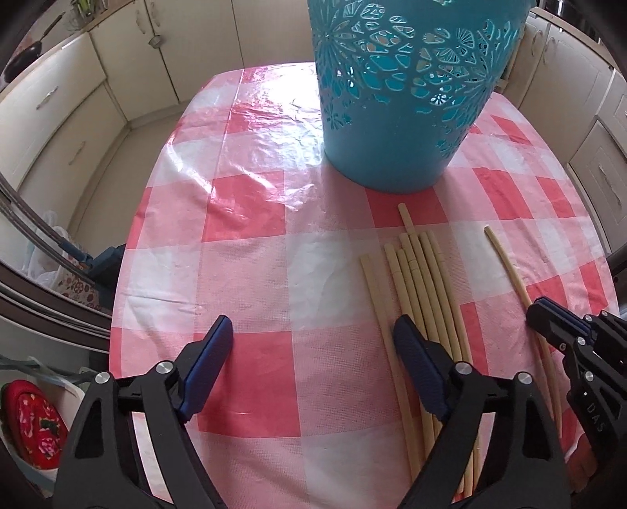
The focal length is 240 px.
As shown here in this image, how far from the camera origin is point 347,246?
141mm

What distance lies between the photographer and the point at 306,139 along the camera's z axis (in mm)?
184

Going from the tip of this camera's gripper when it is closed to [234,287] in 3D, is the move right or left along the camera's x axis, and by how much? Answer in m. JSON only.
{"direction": "left", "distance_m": 0.043}

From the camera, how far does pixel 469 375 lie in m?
0.06

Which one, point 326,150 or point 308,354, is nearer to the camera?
point 308,354

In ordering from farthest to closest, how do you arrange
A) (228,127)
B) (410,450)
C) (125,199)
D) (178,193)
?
1. (125,199)
2. (228,127)
3. (178,193)
4. (410,450)

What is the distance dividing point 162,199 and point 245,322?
0.12 meters

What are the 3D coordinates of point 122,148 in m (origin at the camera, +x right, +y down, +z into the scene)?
(-1.003, -0.559, 0.894)

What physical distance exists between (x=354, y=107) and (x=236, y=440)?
18.3cm

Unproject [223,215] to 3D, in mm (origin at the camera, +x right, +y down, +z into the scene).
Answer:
(-59, -25, 151)

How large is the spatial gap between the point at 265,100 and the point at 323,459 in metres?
0.30

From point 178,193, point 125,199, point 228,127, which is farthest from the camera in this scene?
point 125,199

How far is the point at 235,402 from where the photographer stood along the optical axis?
0.10m

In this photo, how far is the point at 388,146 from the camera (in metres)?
0.12

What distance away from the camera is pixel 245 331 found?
119mm

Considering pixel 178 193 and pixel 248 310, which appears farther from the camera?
pixel 178 193

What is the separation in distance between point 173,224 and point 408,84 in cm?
16.4

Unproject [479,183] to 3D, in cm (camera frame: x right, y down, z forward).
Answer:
(14.3, -6.0, 16.4)

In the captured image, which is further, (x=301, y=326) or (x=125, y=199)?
(x=125, y=199)

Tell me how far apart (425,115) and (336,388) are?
141 mm

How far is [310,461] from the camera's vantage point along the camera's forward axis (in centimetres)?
8.7

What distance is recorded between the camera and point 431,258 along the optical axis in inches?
5.31

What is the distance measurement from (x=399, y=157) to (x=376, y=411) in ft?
0.46

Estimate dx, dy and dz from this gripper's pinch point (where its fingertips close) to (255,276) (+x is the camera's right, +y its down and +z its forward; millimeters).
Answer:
(-32, -22, 2)

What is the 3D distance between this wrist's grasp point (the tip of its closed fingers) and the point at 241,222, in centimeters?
7.3

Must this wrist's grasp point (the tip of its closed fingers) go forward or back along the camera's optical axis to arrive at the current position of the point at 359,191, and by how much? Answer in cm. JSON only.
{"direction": "forward", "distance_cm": 2.9}

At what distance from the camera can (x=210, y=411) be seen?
98 millimetres
